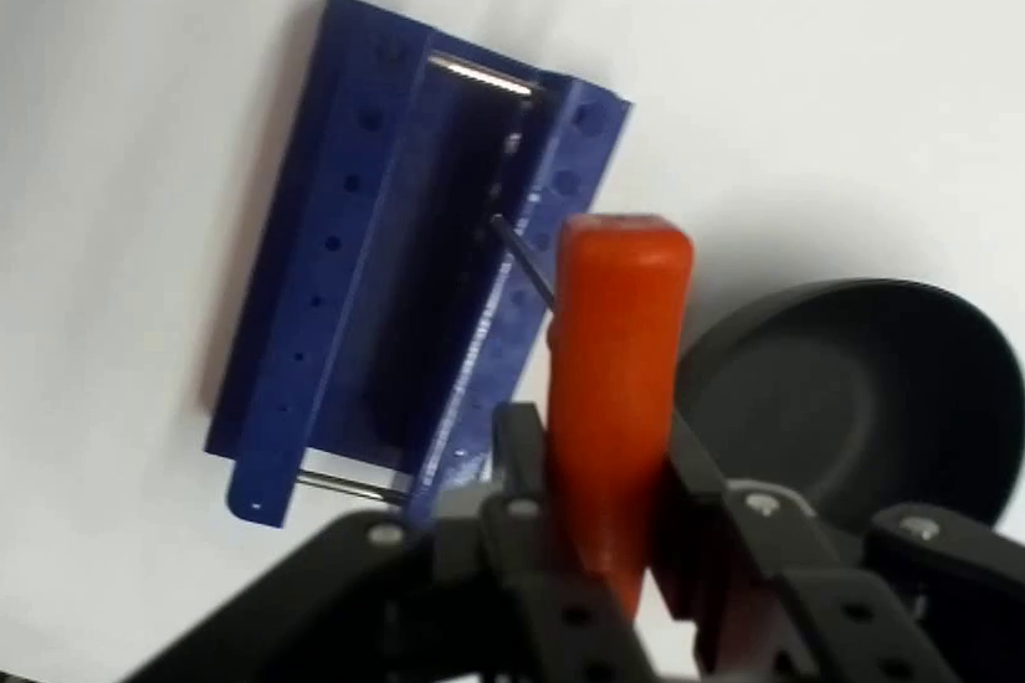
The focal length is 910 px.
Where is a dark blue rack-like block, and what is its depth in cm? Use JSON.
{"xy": [395, 312], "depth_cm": 36.5}
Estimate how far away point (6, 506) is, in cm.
39.6
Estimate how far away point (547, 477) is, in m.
0.143
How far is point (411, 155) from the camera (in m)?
0.344
